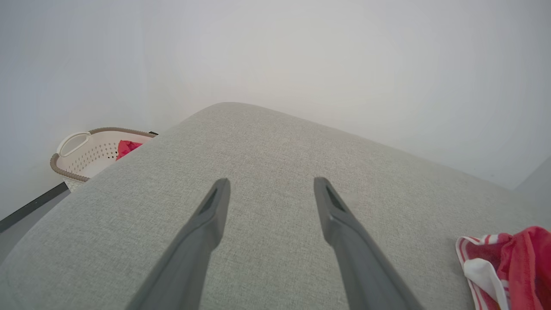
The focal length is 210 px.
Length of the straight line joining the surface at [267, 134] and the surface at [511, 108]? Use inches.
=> Best guess: 27.9 inches.
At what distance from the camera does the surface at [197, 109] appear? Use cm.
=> About 82.1 centimeters.
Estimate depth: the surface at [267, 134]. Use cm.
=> The camera is 40.1 centimeters from the surface at [267, 134].
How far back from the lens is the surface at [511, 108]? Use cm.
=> It's 56.4 centimeters away.
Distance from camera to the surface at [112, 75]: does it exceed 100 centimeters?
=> nope
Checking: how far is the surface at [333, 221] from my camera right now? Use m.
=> Around 0.076 meters.
